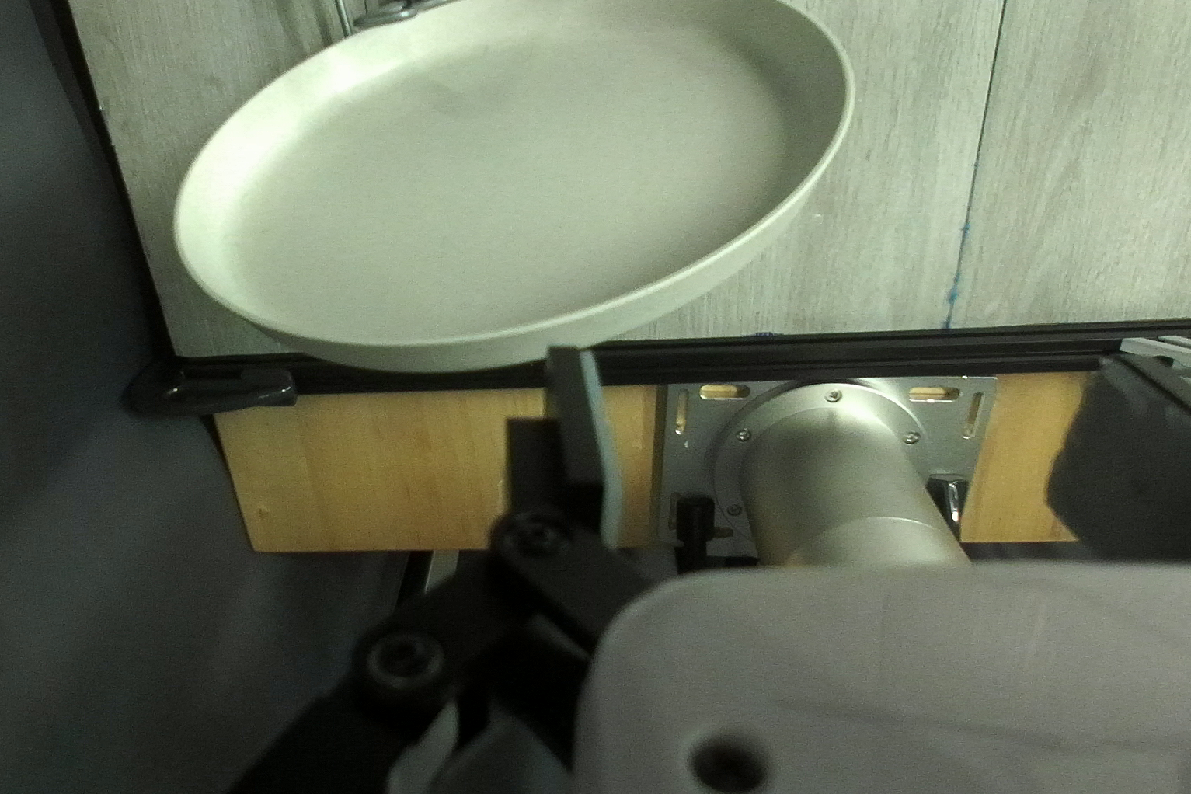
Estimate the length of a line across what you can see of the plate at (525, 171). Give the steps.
Actual span ~ 23.8 cm
Edges: (189, 271), (852, 74)
Span in pixels = sqrt((852 - 189)**2 + (271 - 74)**2) = 692 px
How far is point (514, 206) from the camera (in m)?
0.320
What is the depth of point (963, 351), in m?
0.468
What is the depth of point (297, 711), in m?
0.652
